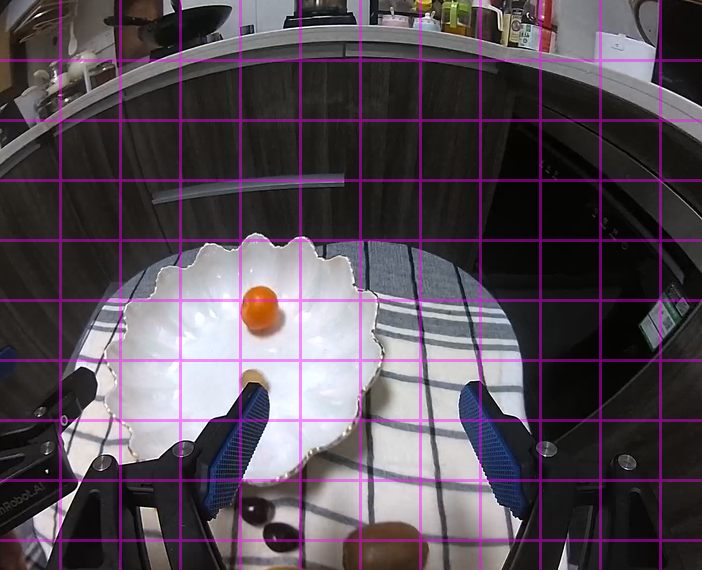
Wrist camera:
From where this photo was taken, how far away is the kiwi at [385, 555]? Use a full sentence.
The estimated depth of the kiwi at [385, 555] from the camera is 5.9 inches.
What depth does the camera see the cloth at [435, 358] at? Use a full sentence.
The cloth at [435, 358] sits 12.7 inches from the camera.
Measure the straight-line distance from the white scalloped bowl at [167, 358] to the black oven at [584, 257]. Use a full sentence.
The distance of the white scalloped bowl at [167, 358] from the black oven at [584, 257] is about 24.4 inches.
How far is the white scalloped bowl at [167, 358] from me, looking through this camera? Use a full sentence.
Seen from the camera, the white scalloped bowl at [167, 358] lies at a depth of 12.0 inches.
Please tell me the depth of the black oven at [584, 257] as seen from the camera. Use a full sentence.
The estimated depth of the black oven at [584, 257] from the camera is 16.1 inches.
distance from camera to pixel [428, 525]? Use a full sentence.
Relative to the camera, pixel [428, 525] sits at a depth of 7.7 inches.
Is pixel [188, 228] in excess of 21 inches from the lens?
Yes.
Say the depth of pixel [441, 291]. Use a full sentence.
From the viewpoint of this photo, pixel [441, 291] is 15.5 inches away.
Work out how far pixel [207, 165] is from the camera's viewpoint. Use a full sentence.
In camera coordinates, pixel [207, 165] has a depth of 28.8 inches.
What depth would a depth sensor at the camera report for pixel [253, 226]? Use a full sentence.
Pixel [253, 226] has a depth from the camera of 34.6 inches.
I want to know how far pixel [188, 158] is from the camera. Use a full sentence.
The depth of pixel [188, 158] is 28.0 inches.
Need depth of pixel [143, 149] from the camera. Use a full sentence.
From the lens, pixel [143, 149] is about 26.4 inches away.
